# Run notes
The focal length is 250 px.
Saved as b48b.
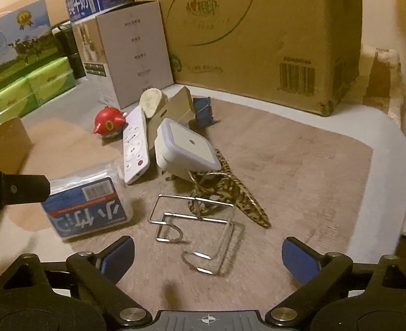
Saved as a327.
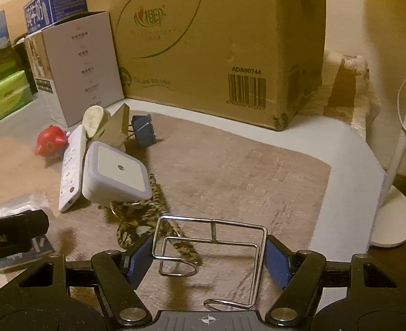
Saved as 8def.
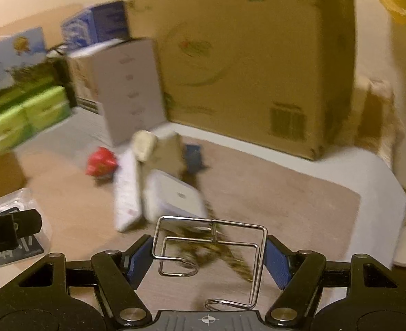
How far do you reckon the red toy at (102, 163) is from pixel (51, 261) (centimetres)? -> 29.5 centimetres
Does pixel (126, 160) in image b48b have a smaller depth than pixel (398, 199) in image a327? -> Yes
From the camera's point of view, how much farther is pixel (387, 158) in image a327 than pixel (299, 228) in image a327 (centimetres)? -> 60.1 centimetres
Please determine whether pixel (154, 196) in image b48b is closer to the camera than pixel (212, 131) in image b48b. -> Yes
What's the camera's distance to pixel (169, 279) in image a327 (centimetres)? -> 17.6 centimetres
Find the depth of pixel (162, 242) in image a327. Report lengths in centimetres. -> 20.1 centimetres
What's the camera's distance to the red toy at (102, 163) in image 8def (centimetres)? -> 35.4 centimetres
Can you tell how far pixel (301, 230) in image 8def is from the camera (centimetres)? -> 25.2 centimetres
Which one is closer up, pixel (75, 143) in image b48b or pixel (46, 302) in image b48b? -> Pixel (46, 302) in image b48b
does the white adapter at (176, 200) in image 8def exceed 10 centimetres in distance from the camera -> Yes
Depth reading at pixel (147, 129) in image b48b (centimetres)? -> 33.9 centimetres
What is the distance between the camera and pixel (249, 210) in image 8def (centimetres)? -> 28.9 centimetres
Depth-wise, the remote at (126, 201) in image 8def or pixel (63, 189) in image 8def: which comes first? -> The remote at (126, 201) in image 8def
